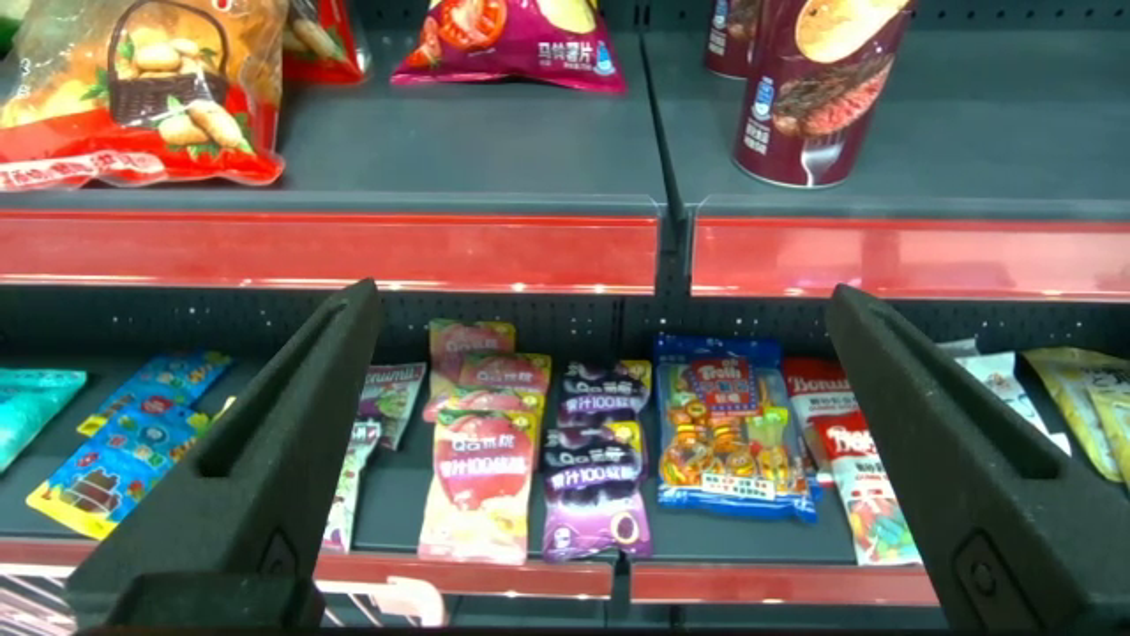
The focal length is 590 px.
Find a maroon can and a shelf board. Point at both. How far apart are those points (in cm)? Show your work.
Maroon can: pixel (825, 50), depth ≈ 27.2 cm
Shelf board: pixel (979, 211), depth ≈ 29.3 cm
Offset in the image plane ≈ 11.2 cm
Depth offset = 29.3 - 27.2 = 2.1 cm
Distance = √(offset in the image plane² + depth offset²) = √(11.2² + 2.1²) = 11.4 cm
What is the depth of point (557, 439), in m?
0.665
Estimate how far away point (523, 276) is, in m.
0.306
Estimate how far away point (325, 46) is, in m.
0.425
